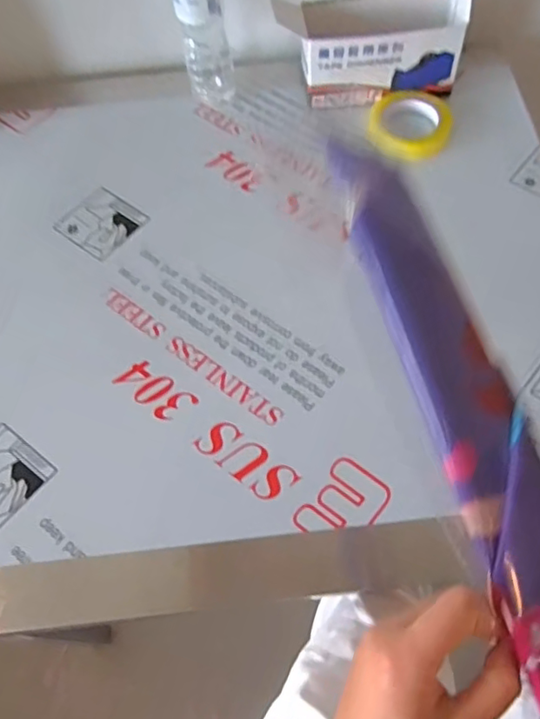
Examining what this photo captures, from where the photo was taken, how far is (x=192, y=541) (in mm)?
564

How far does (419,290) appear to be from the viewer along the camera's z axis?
302 millimetres

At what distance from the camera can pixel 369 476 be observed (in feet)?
1.90

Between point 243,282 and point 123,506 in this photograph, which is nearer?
point 123,506

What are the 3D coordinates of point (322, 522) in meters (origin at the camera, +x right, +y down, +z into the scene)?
(0.053, 0.166, 0.557)

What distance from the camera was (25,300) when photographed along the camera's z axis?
704mm

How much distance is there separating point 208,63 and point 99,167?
0.20 meters

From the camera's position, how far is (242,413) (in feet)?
2.06

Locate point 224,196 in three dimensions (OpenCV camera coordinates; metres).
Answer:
(-0.058, -0.215, 0.793)

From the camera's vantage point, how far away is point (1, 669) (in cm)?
90.0

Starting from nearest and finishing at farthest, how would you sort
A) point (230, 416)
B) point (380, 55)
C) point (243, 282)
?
point (230, 416) → point (243, 282) → point (380, 55)

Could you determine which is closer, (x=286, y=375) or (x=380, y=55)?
(x=286, y=375)

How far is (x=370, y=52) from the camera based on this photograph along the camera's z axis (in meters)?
0.79

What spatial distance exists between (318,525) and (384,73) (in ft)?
2.05

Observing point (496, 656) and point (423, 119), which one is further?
point (423, 119)

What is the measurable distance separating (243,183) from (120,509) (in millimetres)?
465

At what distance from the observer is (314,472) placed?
22.98 inches

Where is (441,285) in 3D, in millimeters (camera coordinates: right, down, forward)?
(91, -38, 300)

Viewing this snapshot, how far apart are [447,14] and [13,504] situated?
80.8cm

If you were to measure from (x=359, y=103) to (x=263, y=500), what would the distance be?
1.976ft

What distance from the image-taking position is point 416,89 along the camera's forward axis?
844mm

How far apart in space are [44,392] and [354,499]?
0.37 meters

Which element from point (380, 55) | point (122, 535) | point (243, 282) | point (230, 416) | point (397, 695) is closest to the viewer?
point (397, 695)
